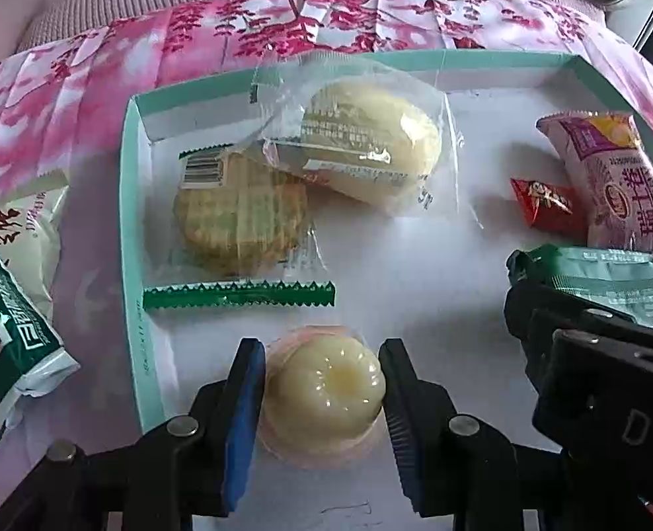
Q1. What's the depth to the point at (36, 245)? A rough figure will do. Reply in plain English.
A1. The depth of the point at (36, 245) is 14 cm.

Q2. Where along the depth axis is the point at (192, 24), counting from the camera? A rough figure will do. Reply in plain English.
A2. Along the camera's viewing axis, the point at (192, 24) is 24 cm out.

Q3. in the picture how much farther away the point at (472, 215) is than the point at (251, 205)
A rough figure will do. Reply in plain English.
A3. Taking the point at (251, 205) as the reference, the point at (472, 215) is farther away by 3 cm.

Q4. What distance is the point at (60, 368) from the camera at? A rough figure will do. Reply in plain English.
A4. The camera sees the point at (60, 368) at a depth of 11 cm.

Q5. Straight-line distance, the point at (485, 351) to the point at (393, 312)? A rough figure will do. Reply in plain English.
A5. In the real scene, the point at (485, 351) and the point at (393, 312) are separated by 4 cm, point to point.

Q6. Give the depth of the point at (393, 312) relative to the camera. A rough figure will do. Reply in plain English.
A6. Relative to the camera, the point at (393, 312) sits at a depth of 15 cm.

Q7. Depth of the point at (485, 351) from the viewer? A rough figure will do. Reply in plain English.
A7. The point at (485, 351) is at a depth of 14 cm.

